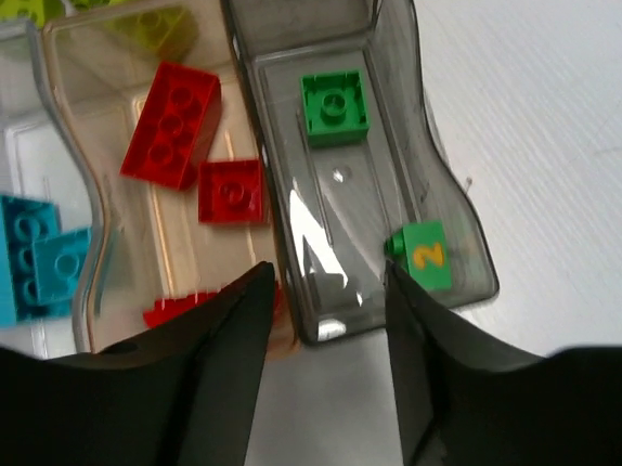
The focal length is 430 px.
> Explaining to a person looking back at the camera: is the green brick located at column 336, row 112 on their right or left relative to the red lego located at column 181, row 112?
Left.
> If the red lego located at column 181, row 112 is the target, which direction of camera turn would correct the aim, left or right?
Left.
